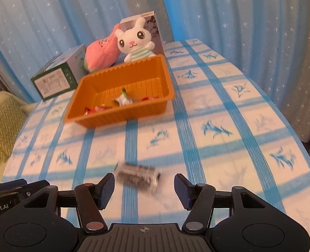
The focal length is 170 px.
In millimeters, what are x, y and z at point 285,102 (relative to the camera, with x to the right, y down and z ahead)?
(919, -180, 919)

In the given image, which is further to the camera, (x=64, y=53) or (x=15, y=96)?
(x=15, y=96)

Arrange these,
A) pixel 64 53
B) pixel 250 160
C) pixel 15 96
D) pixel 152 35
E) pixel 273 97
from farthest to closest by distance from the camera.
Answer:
pixel 15 96, pixel 273 97, pixel 64 53, pixel 152 35, pixel 250 160

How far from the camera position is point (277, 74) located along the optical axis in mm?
782

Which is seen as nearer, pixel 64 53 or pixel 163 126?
pixel 163 126

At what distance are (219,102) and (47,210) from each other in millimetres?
402

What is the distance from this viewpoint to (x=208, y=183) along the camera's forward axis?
0.846 feet

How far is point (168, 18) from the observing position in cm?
70.5

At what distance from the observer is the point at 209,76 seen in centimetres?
47.0

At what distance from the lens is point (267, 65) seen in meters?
0.76

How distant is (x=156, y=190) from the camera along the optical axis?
0.27 m

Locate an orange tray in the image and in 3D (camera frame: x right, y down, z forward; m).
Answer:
(122, 116), at (-0.076, -0.024, 0.393)

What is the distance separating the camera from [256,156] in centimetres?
26.7

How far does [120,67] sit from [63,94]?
0.31 metres

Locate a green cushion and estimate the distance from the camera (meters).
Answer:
(2, 125), 0.877 meters

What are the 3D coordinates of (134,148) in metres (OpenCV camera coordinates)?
(-0.043, 0.047, 0.348)

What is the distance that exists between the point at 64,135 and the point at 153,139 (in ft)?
0.88

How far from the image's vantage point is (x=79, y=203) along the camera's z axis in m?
0.07

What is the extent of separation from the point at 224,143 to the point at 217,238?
28.1 centimetres
